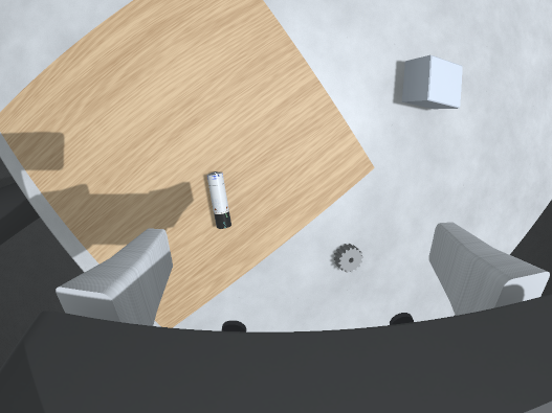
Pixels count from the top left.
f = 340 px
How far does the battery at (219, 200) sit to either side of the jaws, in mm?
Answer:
61 left
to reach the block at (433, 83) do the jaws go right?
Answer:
yes
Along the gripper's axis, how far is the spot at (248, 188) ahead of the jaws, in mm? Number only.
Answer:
197
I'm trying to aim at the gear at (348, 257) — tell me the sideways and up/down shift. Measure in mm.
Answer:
62 right; 143 down
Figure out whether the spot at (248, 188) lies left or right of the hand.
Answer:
left
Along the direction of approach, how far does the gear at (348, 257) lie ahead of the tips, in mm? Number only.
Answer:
192
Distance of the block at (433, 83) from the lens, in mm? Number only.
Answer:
310
